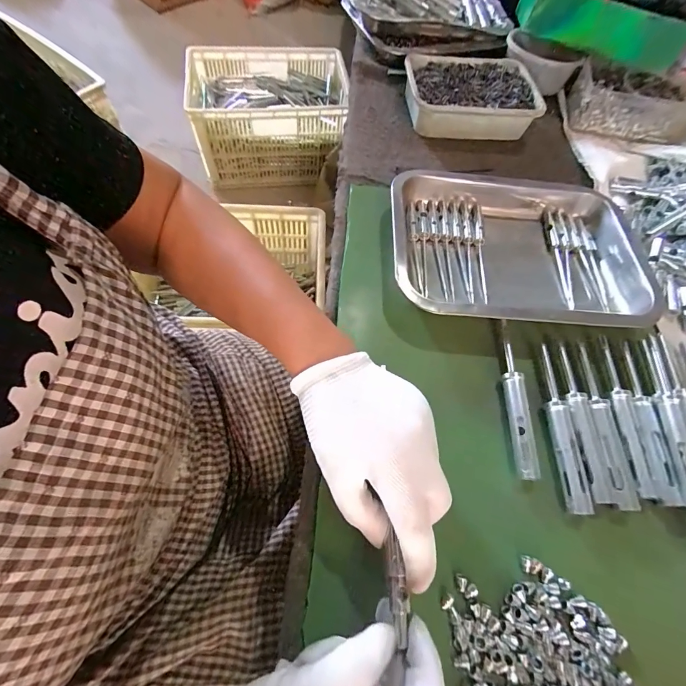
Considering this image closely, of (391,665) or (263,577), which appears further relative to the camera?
(263,577)

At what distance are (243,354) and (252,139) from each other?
0.82 metres

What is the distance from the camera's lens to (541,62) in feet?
1.64

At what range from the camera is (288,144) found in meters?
1.07

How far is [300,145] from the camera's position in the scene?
3.565 ft

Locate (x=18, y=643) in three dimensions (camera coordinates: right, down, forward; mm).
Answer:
(-134, 124, 148)

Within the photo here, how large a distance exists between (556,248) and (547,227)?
28 millimetres

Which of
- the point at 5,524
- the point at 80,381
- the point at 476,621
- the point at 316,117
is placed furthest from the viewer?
the point at 316,117

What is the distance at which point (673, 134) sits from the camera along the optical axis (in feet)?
1.60

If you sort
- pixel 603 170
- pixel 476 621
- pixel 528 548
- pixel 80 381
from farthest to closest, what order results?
pixel 603 170 → pixel 528 548 → pixel 476 621 → pixel 80 381

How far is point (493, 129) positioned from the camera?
0.47 metres

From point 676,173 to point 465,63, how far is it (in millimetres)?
307

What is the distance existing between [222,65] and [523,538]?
1.36 m

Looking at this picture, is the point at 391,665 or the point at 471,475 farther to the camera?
the point at 471,475

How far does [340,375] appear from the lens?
23.3 cm

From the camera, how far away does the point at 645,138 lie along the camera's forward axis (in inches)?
19.75

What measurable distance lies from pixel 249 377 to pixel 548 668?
37.1cm

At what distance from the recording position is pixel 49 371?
0.17 m

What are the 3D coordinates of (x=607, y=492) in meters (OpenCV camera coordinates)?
(0.207, 0.117, 0.280)

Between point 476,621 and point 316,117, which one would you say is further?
point 316,117

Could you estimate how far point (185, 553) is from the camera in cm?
34.0

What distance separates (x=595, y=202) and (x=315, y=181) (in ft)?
3.00

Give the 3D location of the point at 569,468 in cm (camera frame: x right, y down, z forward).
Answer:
(18.3, 10.2, 28.9)
